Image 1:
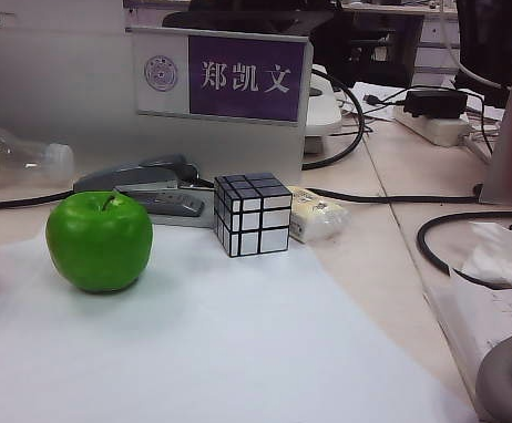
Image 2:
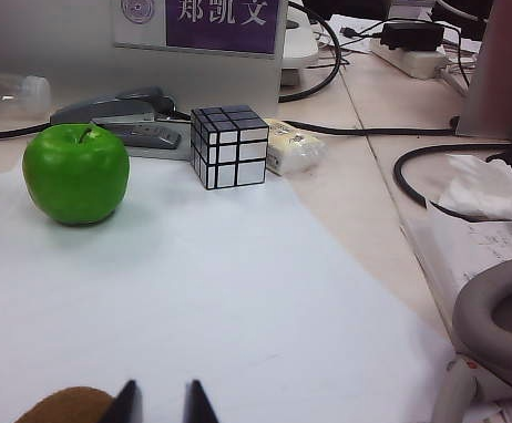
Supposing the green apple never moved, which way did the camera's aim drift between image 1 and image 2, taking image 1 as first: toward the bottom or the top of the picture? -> The bottom.
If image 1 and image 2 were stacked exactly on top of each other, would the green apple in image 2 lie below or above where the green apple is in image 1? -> Above.
